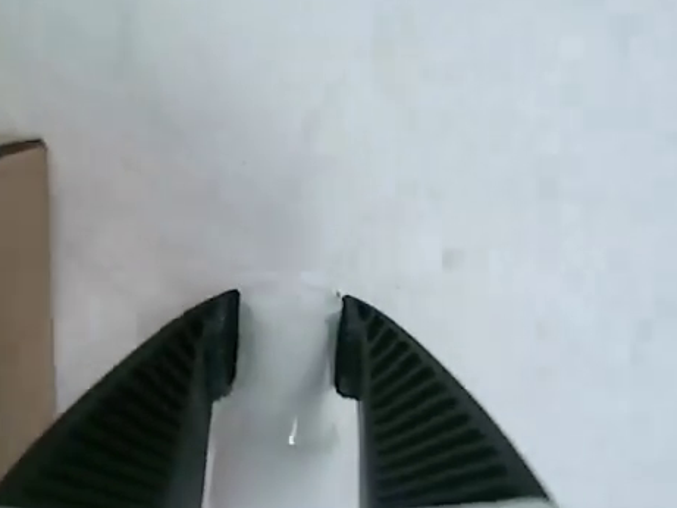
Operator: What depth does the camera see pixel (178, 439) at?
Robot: 9.7 centimeters.
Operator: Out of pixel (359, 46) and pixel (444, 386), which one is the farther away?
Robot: Pixel (359, 46).
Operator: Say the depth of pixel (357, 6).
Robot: 13.3 centimeters.
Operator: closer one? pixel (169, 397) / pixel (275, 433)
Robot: Pixel (169, 397).
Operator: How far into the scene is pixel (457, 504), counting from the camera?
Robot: 8.8 centimeters.
